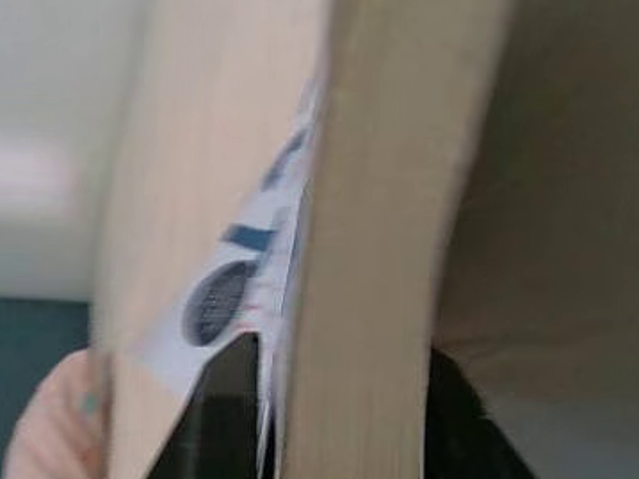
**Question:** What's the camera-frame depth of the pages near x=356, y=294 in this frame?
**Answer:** 6.8 centimeters

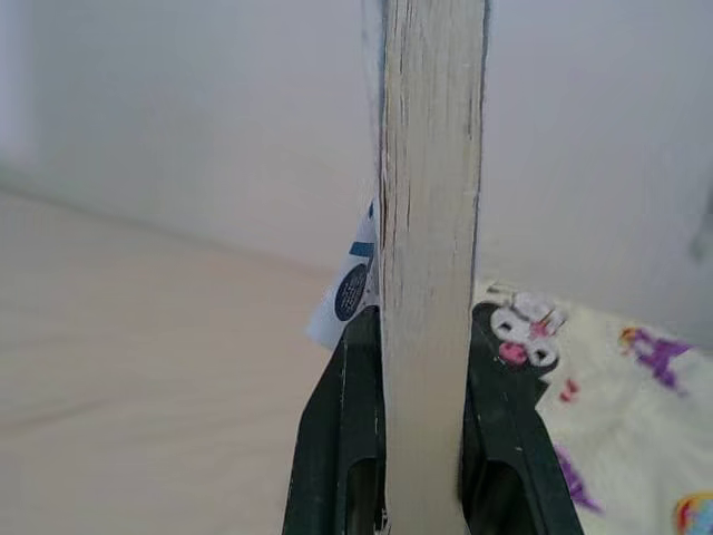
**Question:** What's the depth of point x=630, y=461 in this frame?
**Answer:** 52.7 centimeters

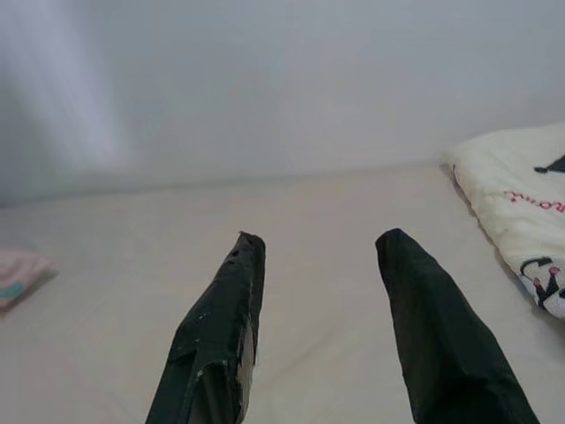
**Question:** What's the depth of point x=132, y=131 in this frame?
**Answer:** 88.1 centimeters

